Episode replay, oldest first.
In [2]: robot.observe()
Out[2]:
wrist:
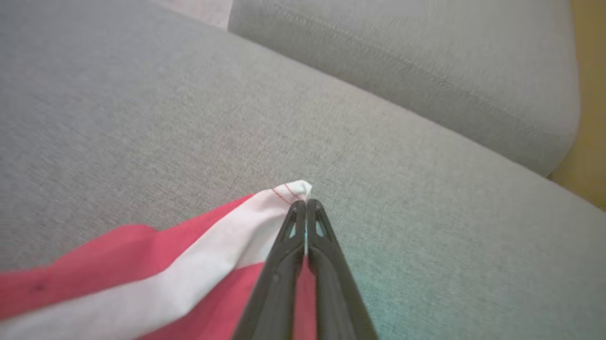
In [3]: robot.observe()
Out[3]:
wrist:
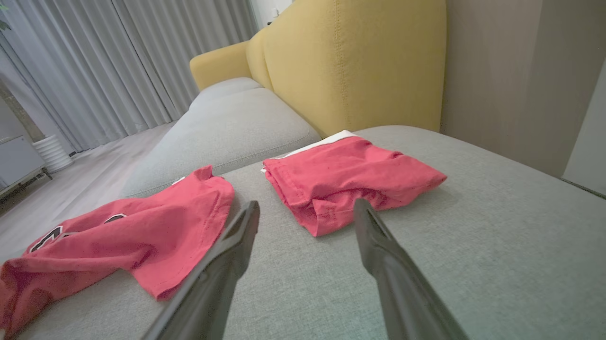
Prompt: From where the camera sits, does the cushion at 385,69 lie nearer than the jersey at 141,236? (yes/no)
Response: no

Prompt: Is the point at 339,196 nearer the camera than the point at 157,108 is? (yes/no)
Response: yes

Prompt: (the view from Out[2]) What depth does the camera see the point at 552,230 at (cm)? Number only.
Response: 17.9

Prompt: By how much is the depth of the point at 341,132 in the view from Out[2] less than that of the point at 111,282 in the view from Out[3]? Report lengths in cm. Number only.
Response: 5.0

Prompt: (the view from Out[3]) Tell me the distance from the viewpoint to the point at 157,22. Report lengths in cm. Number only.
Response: 277.0

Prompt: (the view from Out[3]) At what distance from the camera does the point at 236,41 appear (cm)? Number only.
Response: 310.1

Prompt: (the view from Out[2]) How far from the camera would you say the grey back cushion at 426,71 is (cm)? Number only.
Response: 29.3

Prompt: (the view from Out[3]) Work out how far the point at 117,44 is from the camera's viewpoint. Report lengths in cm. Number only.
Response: 275.7

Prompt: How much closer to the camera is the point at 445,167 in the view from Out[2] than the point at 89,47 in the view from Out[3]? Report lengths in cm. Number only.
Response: 250.3

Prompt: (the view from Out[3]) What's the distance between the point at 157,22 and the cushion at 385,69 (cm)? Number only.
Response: 348.1

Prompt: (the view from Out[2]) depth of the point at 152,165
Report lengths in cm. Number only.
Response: 14.5

